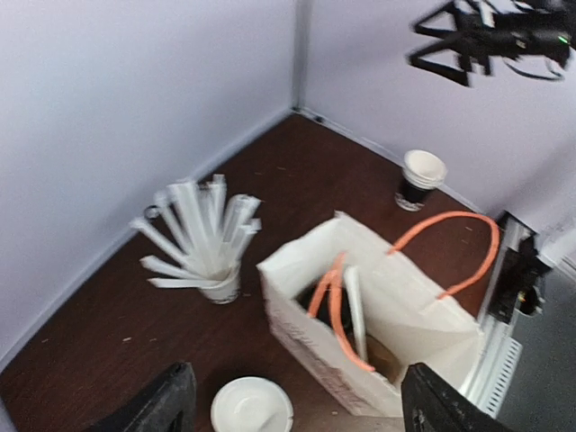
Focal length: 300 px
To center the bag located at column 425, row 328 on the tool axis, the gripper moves 0.154 metres right and 0.165 metres down.
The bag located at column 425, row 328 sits 0.294 metres from the gripper's fingertips.
